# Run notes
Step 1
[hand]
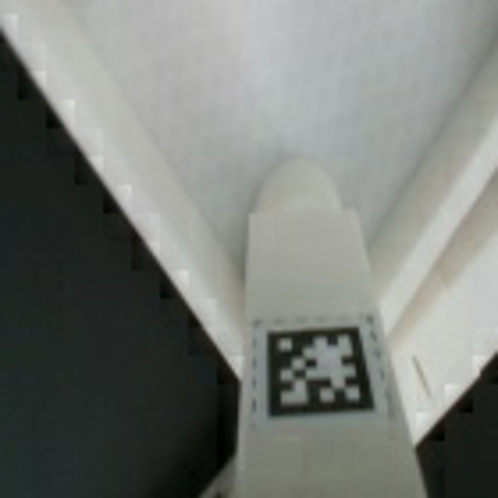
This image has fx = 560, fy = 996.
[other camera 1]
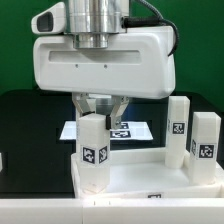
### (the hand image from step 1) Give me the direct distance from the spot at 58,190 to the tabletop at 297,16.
0.086 m

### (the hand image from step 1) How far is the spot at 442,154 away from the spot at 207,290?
0.079 m

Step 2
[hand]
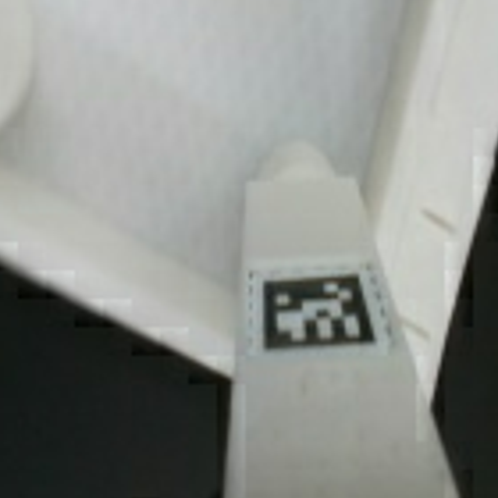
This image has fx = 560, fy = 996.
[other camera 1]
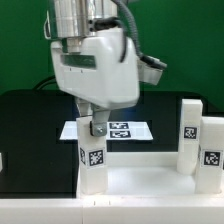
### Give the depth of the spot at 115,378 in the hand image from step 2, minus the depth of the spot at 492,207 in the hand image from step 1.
0.037 m

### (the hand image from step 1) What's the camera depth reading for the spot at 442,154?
0.178 m

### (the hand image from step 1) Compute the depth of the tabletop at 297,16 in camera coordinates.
0.178 m

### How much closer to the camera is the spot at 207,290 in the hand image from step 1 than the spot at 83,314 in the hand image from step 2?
0.028 m

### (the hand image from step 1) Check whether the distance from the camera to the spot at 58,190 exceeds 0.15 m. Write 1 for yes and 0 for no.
1

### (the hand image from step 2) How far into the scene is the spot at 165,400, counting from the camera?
0.204 m

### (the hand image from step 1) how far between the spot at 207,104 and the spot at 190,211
0.020 m

